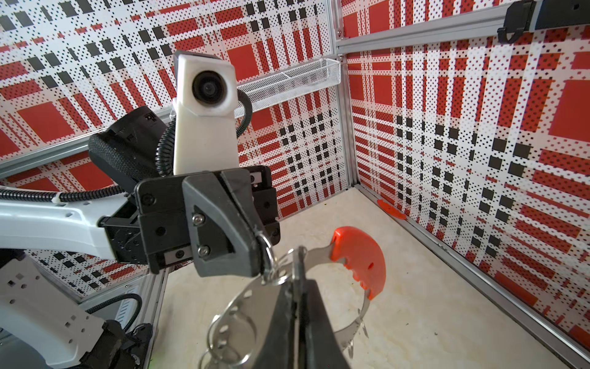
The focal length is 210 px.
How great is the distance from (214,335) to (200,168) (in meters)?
0.11

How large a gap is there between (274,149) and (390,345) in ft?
1.85

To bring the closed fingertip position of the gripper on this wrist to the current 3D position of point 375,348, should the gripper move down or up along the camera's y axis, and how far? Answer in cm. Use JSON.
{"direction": "down", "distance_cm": 24.9}

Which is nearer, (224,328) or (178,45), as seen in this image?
(224,328)

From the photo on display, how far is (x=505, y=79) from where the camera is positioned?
314mm

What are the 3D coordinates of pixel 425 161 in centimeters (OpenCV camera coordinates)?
(31.9, -4.4, 52.1)

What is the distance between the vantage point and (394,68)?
49.3 cm

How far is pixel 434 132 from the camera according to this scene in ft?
1.51

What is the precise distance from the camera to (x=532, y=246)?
0.37 metres

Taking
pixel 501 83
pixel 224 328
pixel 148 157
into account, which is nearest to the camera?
pixel 224 328

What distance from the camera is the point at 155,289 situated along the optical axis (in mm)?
631

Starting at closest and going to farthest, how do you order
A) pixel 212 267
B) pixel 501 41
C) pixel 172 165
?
pixel 212 267 → pixel 172 165 → pixel 501 41

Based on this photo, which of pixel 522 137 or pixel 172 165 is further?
pixel 522 137

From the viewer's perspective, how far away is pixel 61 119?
48.9cm

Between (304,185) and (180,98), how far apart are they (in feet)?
2.27

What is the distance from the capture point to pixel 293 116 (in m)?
0.68

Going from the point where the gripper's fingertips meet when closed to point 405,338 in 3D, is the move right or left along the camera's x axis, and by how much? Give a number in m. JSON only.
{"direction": "right", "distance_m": 0.205}

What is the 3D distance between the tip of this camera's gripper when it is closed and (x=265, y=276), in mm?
17

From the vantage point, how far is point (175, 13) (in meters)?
0.48

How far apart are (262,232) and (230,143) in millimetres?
89

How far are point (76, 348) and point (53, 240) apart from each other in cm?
24.3

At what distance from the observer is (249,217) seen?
11.5cm

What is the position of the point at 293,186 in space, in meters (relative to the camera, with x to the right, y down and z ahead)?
(-0.020, 0.022, 0.791)

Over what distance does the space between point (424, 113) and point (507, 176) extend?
7.48 inches

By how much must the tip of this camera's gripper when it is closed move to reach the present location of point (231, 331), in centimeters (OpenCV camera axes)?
(-3.0, 1.5, 0.1)

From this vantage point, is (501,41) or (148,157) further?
(501,41)

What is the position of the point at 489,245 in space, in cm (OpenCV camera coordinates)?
(41.7, 13.3, 45.1)
